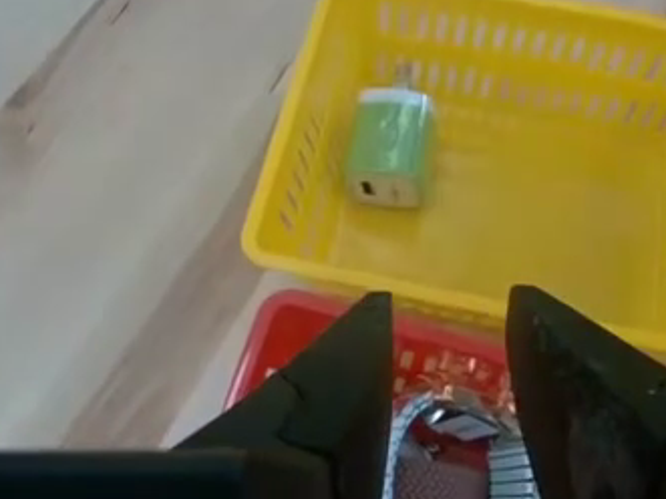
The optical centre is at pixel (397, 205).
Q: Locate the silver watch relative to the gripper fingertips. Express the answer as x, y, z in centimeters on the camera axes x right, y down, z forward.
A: (0.4, 5.6, 8.7)
